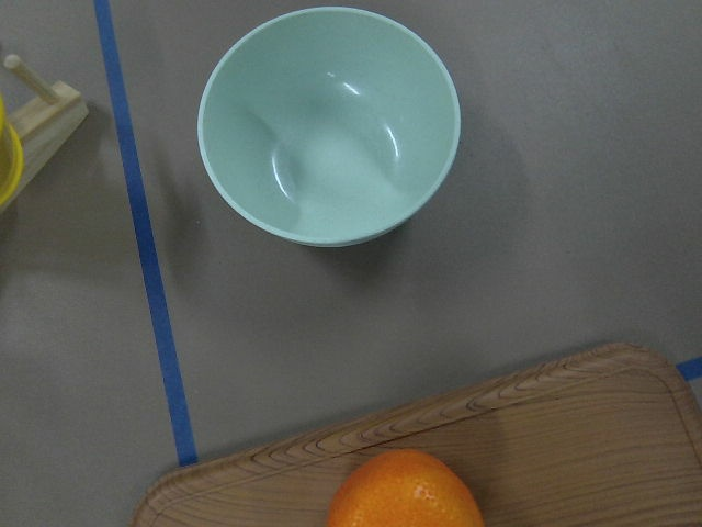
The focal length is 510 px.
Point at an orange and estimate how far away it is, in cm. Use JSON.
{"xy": [406, 488], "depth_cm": 21.0}
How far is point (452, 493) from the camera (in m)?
0.212
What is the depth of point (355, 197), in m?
0.307
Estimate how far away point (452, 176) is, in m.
0.313
